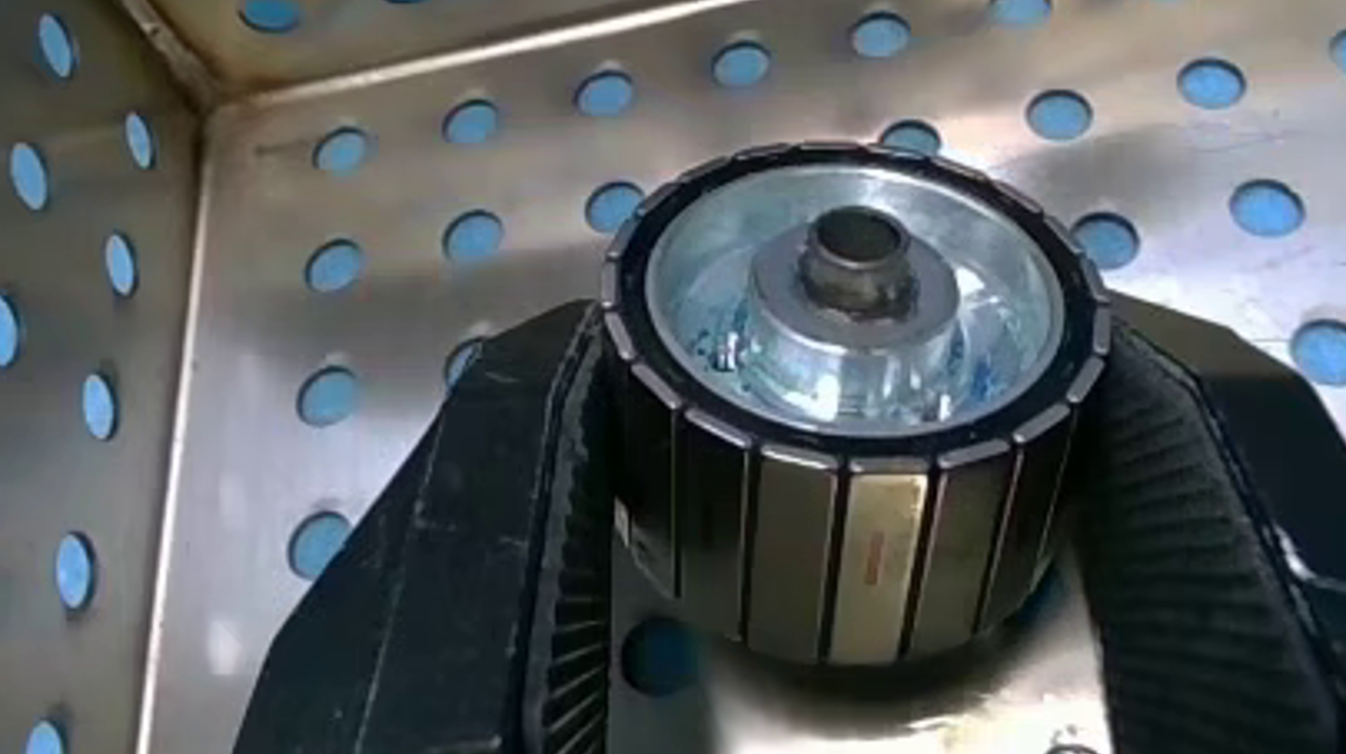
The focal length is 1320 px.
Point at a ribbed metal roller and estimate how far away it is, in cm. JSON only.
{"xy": [855, 330], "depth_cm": 8.7}
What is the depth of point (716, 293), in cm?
9.3
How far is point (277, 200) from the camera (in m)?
0.136
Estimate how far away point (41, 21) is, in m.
0.119
